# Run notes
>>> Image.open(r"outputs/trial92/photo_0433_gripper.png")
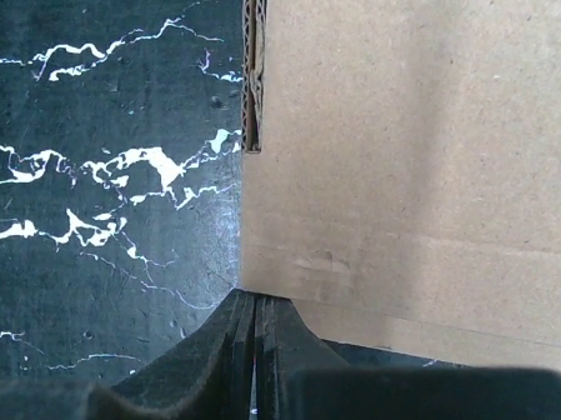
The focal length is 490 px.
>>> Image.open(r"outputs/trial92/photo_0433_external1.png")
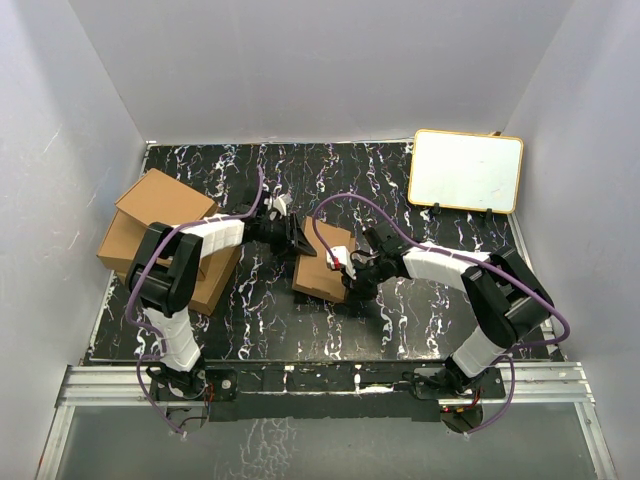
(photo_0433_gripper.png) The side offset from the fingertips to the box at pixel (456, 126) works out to 5 cm right.
